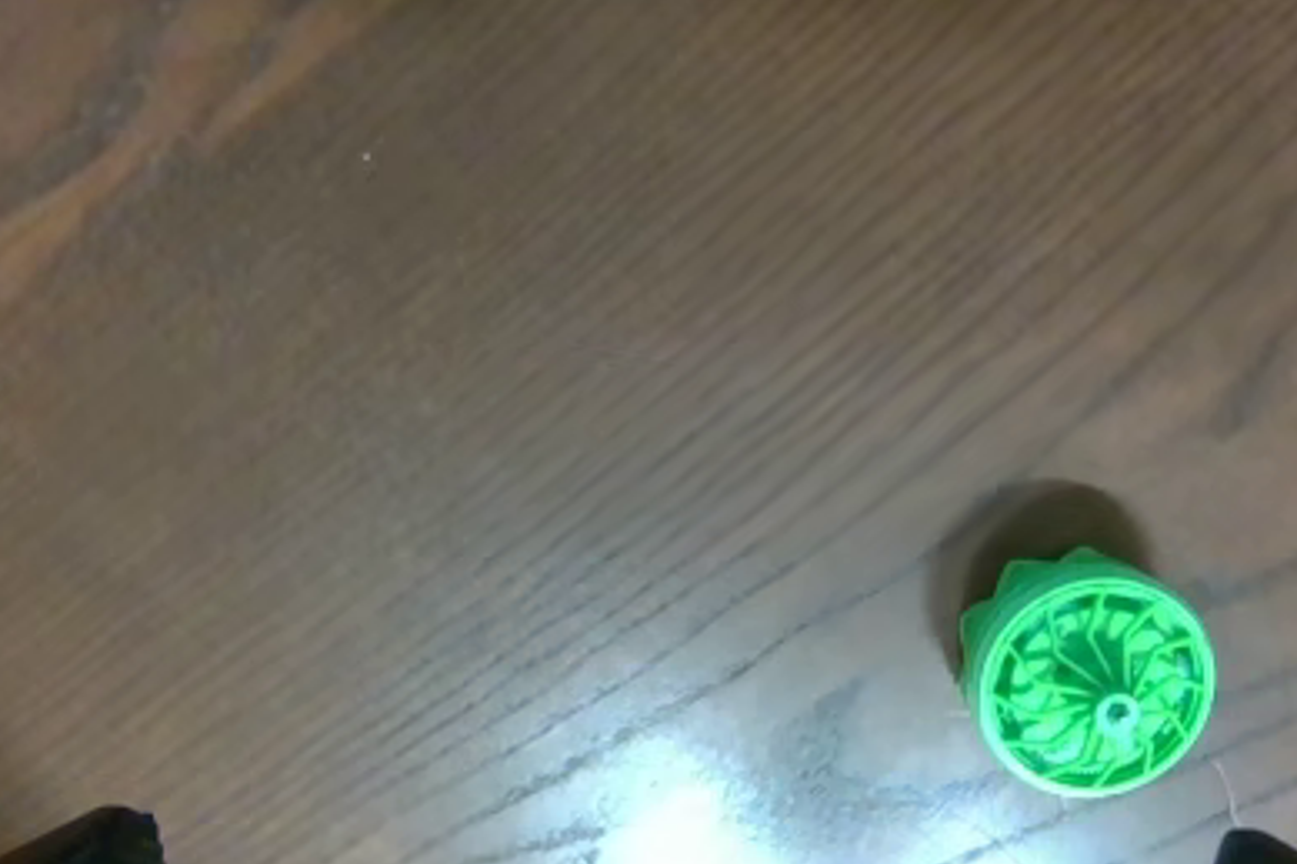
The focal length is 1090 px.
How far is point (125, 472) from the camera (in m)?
0.248
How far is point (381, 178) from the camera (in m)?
0.231
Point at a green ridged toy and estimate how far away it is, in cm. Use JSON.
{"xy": [1088, 645], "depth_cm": 22.8}
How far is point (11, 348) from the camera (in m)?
0.242
